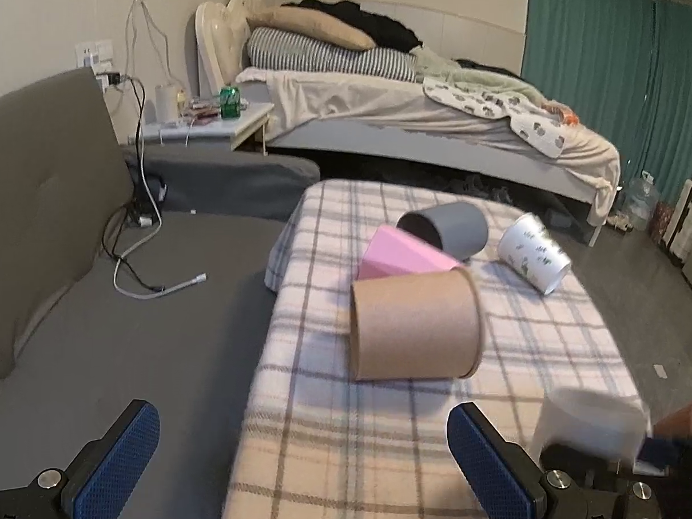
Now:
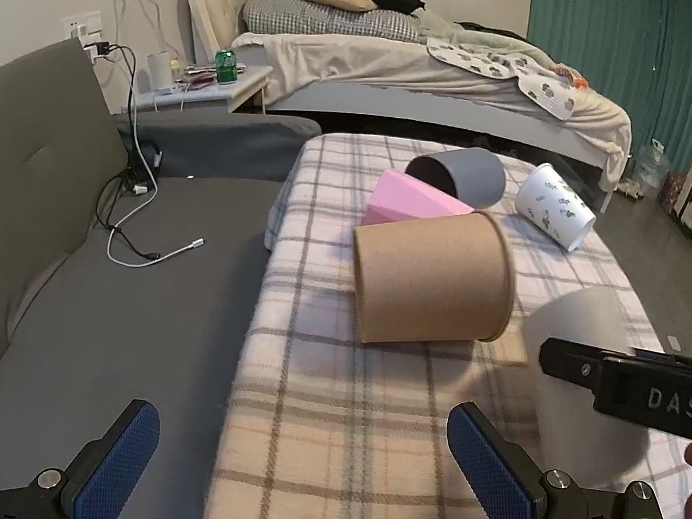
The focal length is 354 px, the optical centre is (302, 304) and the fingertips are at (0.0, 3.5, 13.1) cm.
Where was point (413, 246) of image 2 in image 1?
[400, 298]
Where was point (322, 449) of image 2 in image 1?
[321, 467]
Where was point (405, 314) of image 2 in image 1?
[393, 355]
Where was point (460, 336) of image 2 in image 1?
[439, 373]
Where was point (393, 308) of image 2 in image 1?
[383, 350]
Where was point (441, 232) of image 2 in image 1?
[425, 287]
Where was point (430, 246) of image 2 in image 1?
[415, 301]
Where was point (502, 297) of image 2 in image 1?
[475, 342]
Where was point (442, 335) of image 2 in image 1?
[425, 373]
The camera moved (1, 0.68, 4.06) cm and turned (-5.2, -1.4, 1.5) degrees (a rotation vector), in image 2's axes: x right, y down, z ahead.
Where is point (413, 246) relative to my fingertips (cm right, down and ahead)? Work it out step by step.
In image 1: (400, 298)
Lens distortion: too large to triangulate
Estimated depth ≈ 18.7 cm
Right of the camera ≈ 6.2 cm
Down from the camera ≈ -3.2 cm
Offset = (right, down, depth) - fingertips = (6.2, -3.2, 18.7) - (0.0, 3.5, 13.1) = (6.2, -6.7, 5.6) cm
If I closed now, would that point be between the fingertips? no
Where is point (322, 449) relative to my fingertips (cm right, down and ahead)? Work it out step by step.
In image 1: (321, 467)
Lens distortion: too large to triangulate
Estimated depth ≈ 18.4 cm
Right of the camera ≈ 1.1 cm
Down from the camera ≈ 8.0 cm
Offset = (right, down, depth) - fingertips = (1.1, 8.0, 18.4) - (0.0, 3.5, 13.1) = (1.1, 4.5, 5.3) cm
If I closed now, would that point be between the fingertips? no
